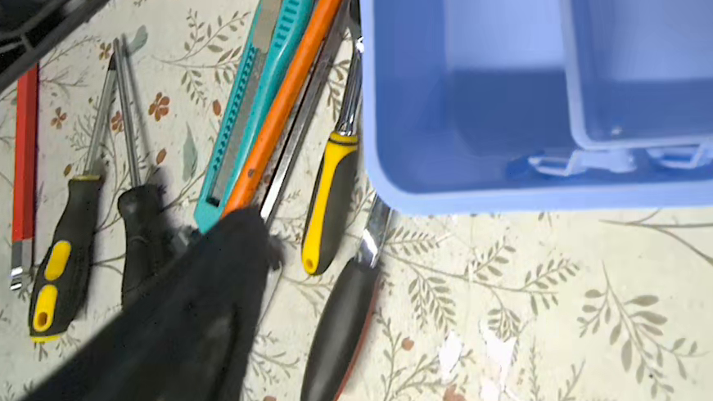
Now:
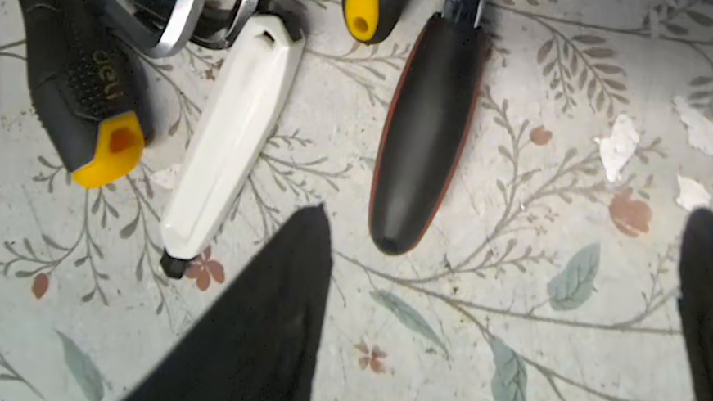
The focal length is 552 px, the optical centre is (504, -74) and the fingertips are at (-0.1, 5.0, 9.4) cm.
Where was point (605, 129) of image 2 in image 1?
[443, 341]
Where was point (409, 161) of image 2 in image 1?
[325, 356]
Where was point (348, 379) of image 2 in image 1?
out of view
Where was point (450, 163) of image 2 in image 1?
[351, 361]
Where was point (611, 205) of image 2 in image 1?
[444, 396]
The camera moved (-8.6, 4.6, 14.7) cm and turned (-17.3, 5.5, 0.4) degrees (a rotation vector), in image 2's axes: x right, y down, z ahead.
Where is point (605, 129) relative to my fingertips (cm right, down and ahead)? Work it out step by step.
In image 1: (443, 341)
Lens distortion: small
Corrected for the turn = (443, 341) rotated by (17.3, -5.5, -0.4) degrees = (404, 127)
Disparity in x = 404 - 605 = -201 px
Pixels from centre = 404 - 504 = -100 px
Depth = (focal length · move right - pixels from centre · move ahead) / disparity = (552 · (-8.6) - (-100) · 14.7) / (-201) = (-4747.2 - (-1470)) / (-201) = -3277.2 / (-201) = 16.3 cm
Right of the camera ≈ 3.0 cm
Down from the camera ≈ 5.6 cm
From the fingertips = (right, down, depth) - fingertips = (3.0, 5.6, 16.3) - (-0.1, 5.0, 9.4) = (3.1, 0.6, 6.9) cm
If I closed now, would that point be between the fingertips? no
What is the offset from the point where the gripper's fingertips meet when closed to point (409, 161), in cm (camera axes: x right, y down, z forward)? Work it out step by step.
In image 1: (325, 356)
Lens distortion: small
Corrected for the turn = (325, 356) rotated by (17.3, -5.5, -0.4) degrees = (301, 144)
Disparity in x = 301 - 409 = -108 px
Pixels from centre = 301 - 504 = -203 px
Depth = (focal length · move right - pixels from centre · move ahead) / disparity = (552 · (-8.6) - (-203) · 14.7) / (-108) = (-4747.2 - (-2984.1)) / (-108) = -1763.1 / (-108) = 16.3 cm
Right of the camera ≈ -2.8 cm
Down from the camera ≈ 6.5 cm
From the fingertips = (right, down, depth) - fingertips = (-2.8, 6.5, 16.3) - (-0.1, 5.0, 9.4) = (-2.7, 1.5, 6.9) cm
If I closed now, would that point be between the fingertips? no
